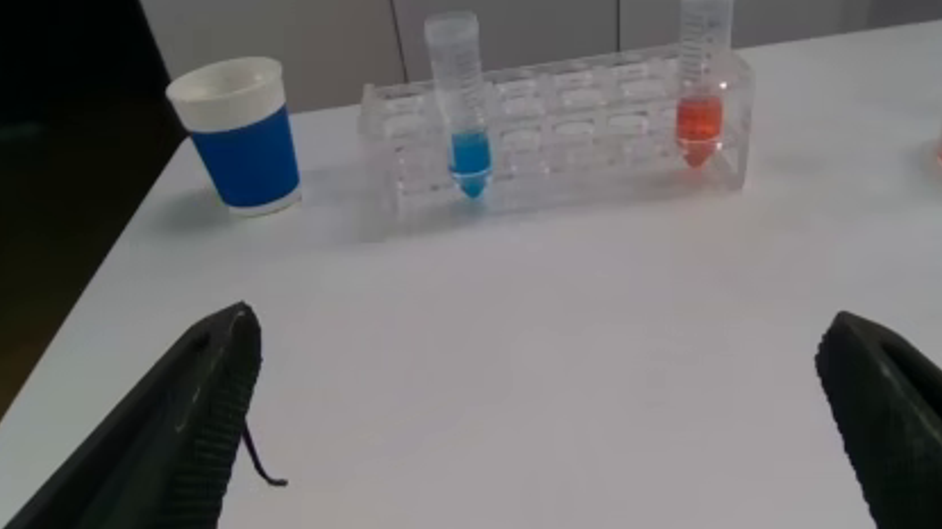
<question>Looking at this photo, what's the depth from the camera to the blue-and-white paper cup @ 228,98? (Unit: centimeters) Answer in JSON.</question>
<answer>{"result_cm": 46.7}</answer>
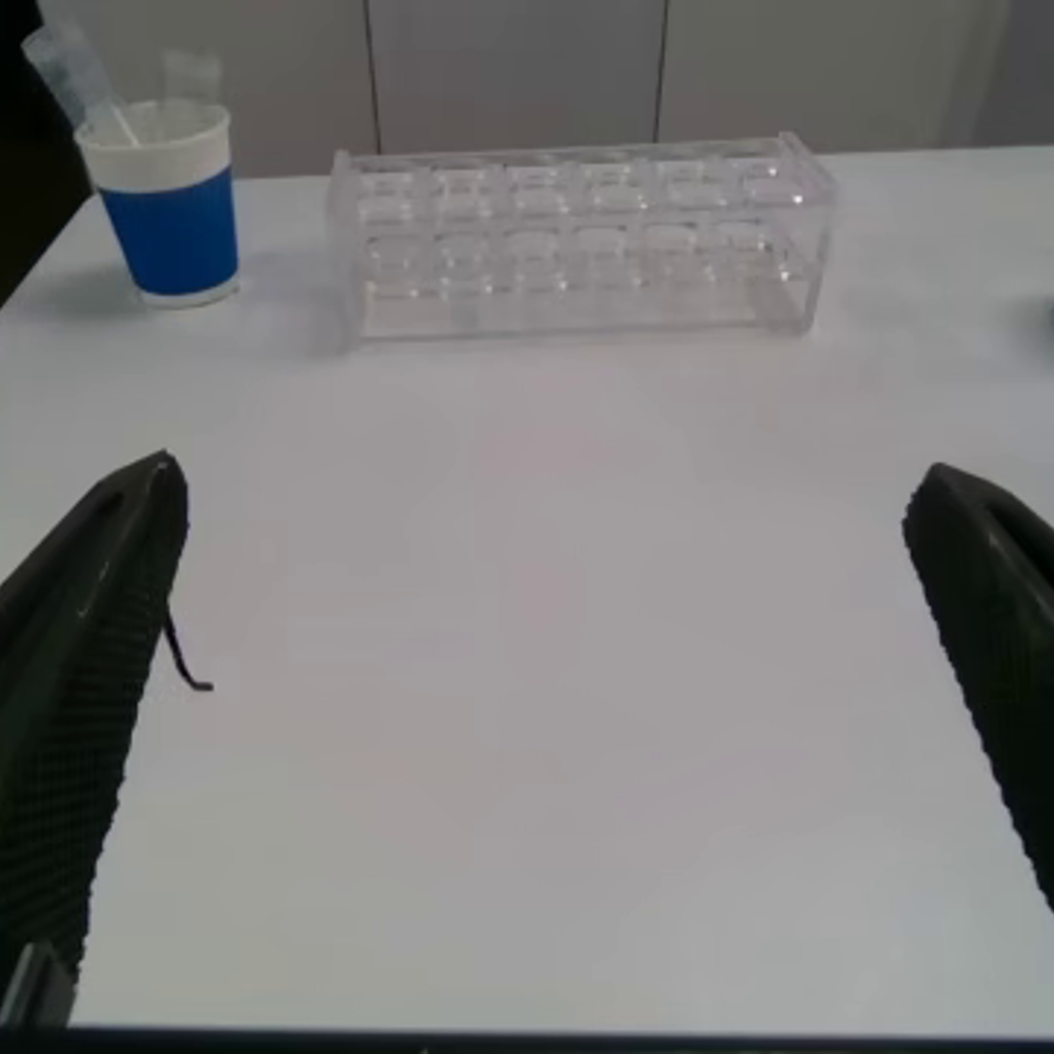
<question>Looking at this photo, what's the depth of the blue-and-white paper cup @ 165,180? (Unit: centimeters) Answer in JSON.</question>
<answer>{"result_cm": 47.1}</answer>
